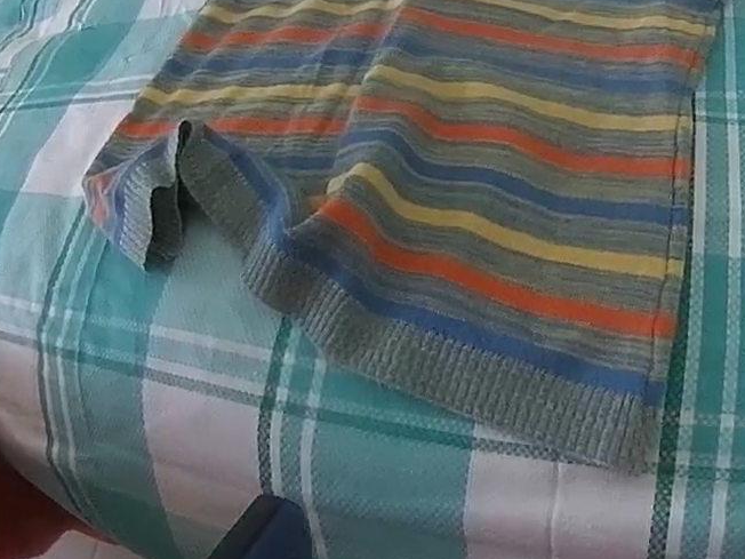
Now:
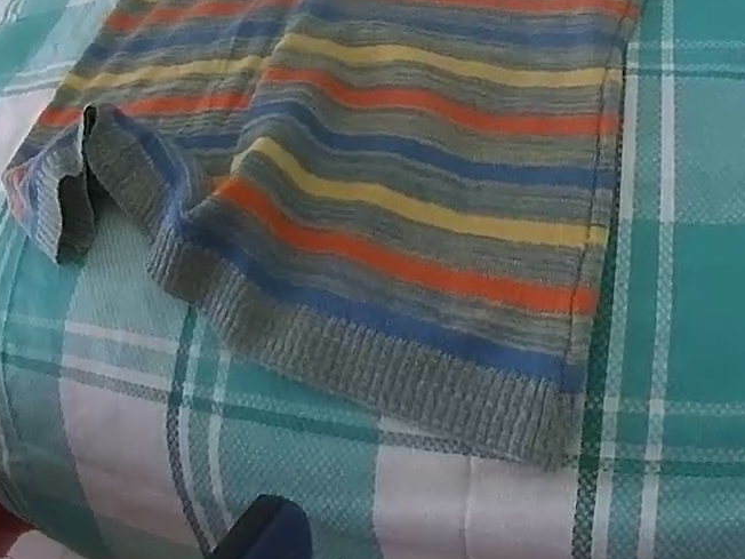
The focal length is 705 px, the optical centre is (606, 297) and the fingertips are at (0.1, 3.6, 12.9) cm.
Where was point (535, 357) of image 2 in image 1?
[621, 374]
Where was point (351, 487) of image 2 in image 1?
[443, 489]
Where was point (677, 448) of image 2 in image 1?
[744, 458]
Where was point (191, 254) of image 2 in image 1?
[292, 268]
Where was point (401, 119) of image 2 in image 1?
[491, 153]
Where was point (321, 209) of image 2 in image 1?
[419, 233]
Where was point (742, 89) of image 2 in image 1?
out of view
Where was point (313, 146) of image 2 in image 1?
[408, 174]
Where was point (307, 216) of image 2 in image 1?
[405, 239]
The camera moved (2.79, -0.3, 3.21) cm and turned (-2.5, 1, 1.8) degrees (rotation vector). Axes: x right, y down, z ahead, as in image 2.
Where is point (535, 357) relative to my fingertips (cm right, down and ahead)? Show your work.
In image 1: (621, 374)
Lens distortion: small
With the camera's turn undone = (621, 374) rotated by (2.5, -1, -1.8) degrees = (611, 343)
Shift in x = 611 - 535 = 76 px
Pixels from centre = 611 - 606 = 5 px
Depth = (focal length * move right - pixels from centre * move ahead) / shift = (705 * 2.79 - 5 * 3.21) / 76 = (1966.95 - 16.05) / 76 = 1950.9 / 76 = 25.7 cm
Right of the camera = (x - centre x) * depth / focal length = (535 - 606) * 25.7 / 705 = -2.6 cm
Down from the camera = (y - centre y) * depth / focal length = (357 - 297) * 25.7 / 705 = 2.2 cm
Offset = (right, down, depth) - fingertips = (-2.6, 2.2, 25.7) - (0.1, 3.6, 12.9) = (-2.7, -1.4, 12.8) cm
Would the fingertips close on that exact spot? no
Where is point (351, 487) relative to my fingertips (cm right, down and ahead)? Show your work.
In image 1: (443, 489)
Lens distortion: too large to triangulate
Estimated depth ≈ 25.4 cm
Right of the camera ≈ -9.9 cm
Down from the camera ≈ 7.4 cm
Offset = (right, down, depth) - fingertips = (-9.9, 7.4, 25.4) - (0.1, 3.6, 12.9) = (-10.0, 3.8, 12.5) cm
Would the fingertips close on that exact spot? no
